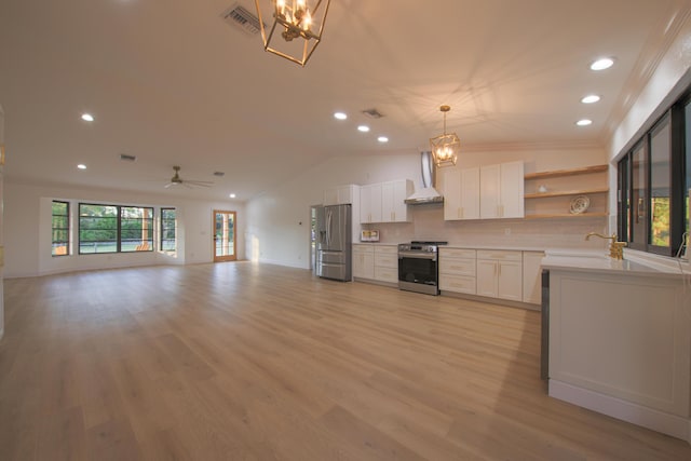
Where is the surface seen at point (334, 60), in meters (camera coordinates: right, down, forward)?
(-0.12, -1.72, 2.69)

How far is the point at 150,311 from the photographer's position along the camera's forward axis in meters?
3.86

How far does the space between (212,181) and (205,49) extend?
20.1 ft

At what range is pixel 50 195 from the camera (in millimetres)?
7156

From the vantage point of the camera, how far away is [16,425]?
1.56 m

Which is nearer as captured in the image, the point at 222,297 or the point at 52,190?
the point at 222,297

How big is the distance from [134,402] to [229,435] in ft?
2.74

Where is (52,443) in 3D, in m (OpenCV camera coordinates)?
(-1.60, 1.16, 1.45)

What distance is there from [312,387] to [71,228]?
31.8 ft

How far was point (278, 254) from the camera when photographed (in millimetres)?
9312

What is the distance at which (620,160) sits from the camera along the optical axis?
11.0ft

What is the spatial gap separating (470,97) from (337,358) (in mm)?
3196

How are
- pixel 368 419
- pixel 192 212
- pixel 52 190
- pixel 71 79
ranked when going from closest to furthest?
pixel 368 419
pixel 71 79
pixel 52 190
pixel 192 212

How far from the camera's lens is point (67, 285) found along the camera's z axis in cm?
574

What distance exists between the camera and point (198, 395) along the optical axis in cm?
187

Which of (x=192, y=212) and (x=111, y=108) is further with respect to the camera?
(x=192, y=212)

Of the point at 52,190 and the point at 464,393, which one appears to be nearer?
the point at 464,393

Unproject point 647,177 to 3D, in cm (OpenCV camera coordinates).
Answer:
(284, -50, 249)

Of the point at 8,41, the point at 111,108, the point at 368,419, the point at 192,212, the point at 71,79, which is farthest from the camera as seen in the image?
the point at 192,212

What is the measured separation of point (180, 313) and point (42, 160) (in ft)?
17.9

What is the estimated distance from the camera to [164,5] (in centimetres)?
217

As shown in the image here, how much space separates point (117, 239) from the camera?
337 inches

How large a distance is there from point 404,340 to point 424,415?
3.74ft
